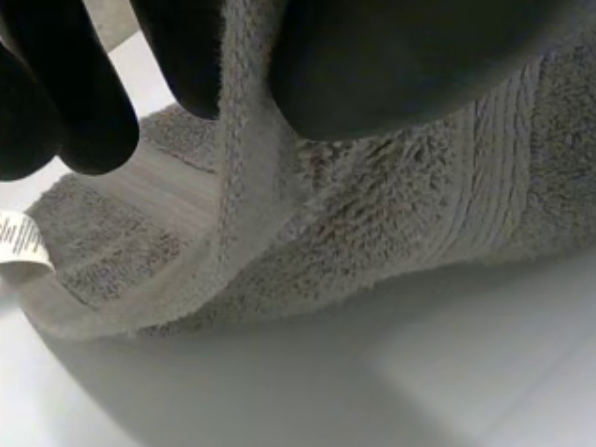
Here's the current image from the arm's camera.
Query: Okay, the spot at pixel x=172, y=416 versus the spot at pixel x=502, y=331: which one's closer to the camera?
Result: Between the spot at pixel x=172, y=416 and the spot at pixel x=502, y=331, the lens is nearest to the spot at pixel x=502, y=331.
Query: Pick the nearer of the spot at pixel x=188, y=352 and the spot at pixel x=329, y=406.
Result: Of the spot at pixel x=329, y=406 and the spot at pixel x=188, y=352, the one nearer the lens is the spot at pixel x=329, y=406.
Query: Estimate how far from the lens the spot at pixel x=585, y=252 is. (in cm)
Result: Measured from the camera, the spot at pixel x=585, y=252 is 21.4 centimeters away.
Query: How far would I have to move to get from the spot at pixel x=172, y=416 to the spot at pixel x=188, y=352 in a straight line in cm?
Result: In the real scene, the spot at pixel x=172, y=416 and the spot at pixel x=188, y=352 are separated by 2.7 centimeters, point to point.
Query: At what distance from the camera does the spot at pixel x=331, y=416 appear in cm?
Result: The distance from the camera to the spot at pixel x=331, y=416 is 21.2 centimeters.
Query: What is the distance between the camera and the spot at pixel x=313, y=421 in cm?
Result: The spot at pixel x=313, y=421 has a depth from the camera of 21.3 centimeters.
